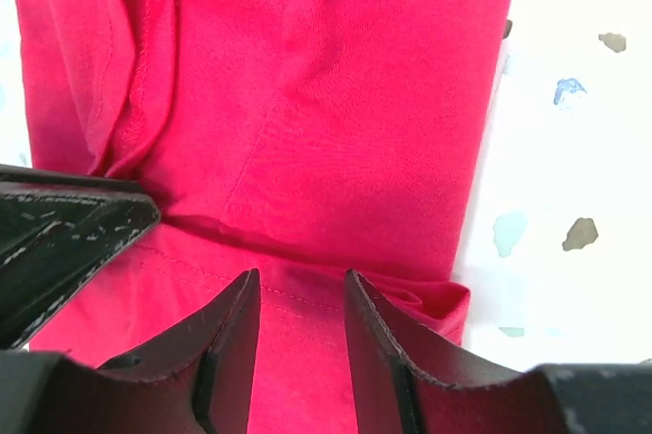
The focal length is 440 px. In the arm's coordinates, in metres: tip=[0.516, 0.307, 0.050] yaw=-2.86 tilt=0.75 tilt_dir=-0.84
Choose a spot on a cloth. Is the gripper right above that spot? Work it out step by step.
Cloth: at (293, 100)
Where the gripper would land: (315, 267)
Offset right in the picture ≈ -0.007 m
Offset up in the picture ≈ 0.059 m
Picture right, in the arm's axes = (cos(yaw), sin(yaw)) = (cos(-2.86), sin(-2.86)) = (-0.961, -0.278)
Picture up, in the arm's axes = (-sin(yaw), cos(yaw)) = (0.278, -0.961)
Move = offset right × picture right + offset up × picture up = -0.007 × (-0.961, -0.278) + 0.059 × (0.278, -0.961) = (0.023, -0.055) m
New position = tip + move = (0.516, 0.307) + (0.023, -0.055) = (0.539, 0.252) m
Length of the move = √(0.023² + (-0.055)²) = 0.060 m
Lined up (within 0.02 m)? 0.060 ≥ 0.02, so no
